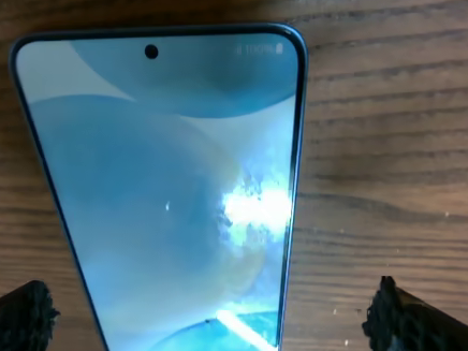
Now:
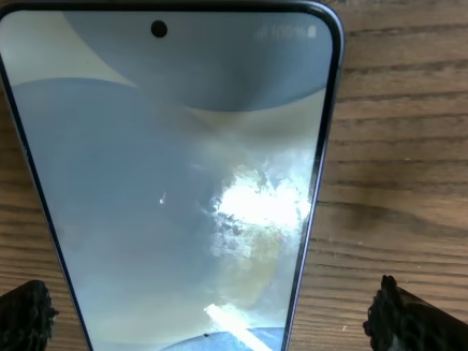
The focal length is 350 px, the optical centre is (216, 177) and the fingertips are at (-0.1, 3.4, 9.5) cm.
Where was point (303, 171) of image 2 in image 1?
[282, 167]
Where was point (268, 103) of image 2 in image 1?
[249, 109]
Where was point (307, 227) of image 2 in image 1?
[290, 221]
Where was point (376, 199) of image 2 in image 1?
[352, 190]
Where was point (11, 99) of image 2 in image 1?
[28, 115]
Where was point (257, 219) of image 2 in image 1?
[246, 213]
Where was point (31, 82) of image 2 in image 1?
[46, 99]
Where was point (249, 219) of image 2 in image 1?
[240, 215]
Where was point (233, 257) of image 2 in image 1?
[227, 248]
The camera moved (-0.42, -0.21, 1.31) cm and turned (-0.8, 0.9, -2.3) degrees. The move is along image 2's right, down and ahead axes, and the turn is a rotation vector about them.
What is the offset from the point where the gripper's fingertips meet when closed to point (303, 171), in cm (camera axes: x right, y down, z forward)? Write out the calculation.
Same point in image 1: (282, 167)
Lens distortion: small
Without the rotation = (282, 167) rotated by (0.8, -0.9, 2.3) degrees = (277, 165)
Disparity in x = 277 - 303 = -26 px
Pixels from centre = 277 - 216 = 61 px
Depth = (focal length * move right - pixels from centre * move ahead) / disparity = (350 * (-0.42) - 61 * 1.31) / (-26) = (-147 - 79.91) / (-26) = -226.91 / (-26) = 8.7 cm
Right of the camera = (x - centre x) * depth / focal length = (303 - 216) * 8.7 / 350 = 2.2 cm
Down from the camera = (y - centre y) * depth / focal length = (171 - 177) * 8.7 / 350 = -0.1 cm
Offset = (right, down, depth) - fingertips = (2.2, -0.1, 8.7) - (-0.1, 3.4, 9.5) = (2.3, -3.5, -0.8) cm
Would the fingertips close on that exact spot? no
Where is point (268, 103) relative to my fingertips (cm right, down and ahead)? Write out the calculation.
Same point in image 1: (249, 109)
Lens distortion: small
Without the rotation = (249, 109) rotated by (0.8, -0.9, 2.3) degrees = (246, 105)
Disparity in x = 246 - 268 = -22 px
Pixels from centre = 246 - 216 = 30 px
Depth = (focal length * move right - pixels from centre * move ahead) / disparity = (350 * (-0.42) - 30 * 1.31) / (-22) = (-147 - 39.3) / (-22) = -186.3 / (-22) = 8.5 cm
Right of the camera = (x - centre x) * depth / focal length = (268 - 216) * 8.5 / 350 = 1.3 cm
Down from the camera = (y - centre y) * depth / focal length = (103 - 177) * 8.5 / 350 = -1.8 cm
Offset = (right, down, depth) - fingertips = (1.3, -1.8, 8.5) - (-0.1, 3.4, 9.5) = (1.4, -5.2, -1.0) cm
Would the fingertips close on that exact spot? no
